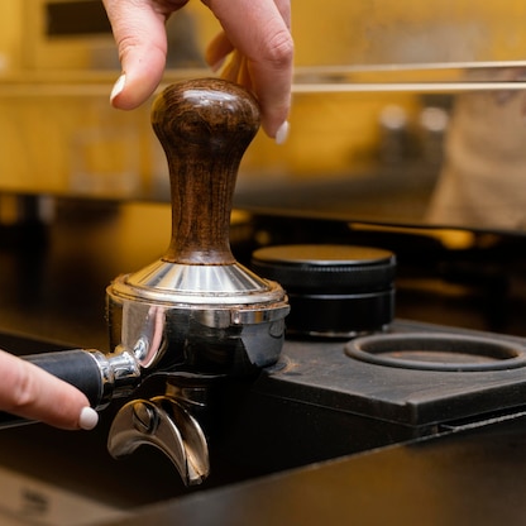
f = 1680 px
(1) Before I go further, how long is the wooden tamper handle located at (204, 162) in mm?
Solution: 68
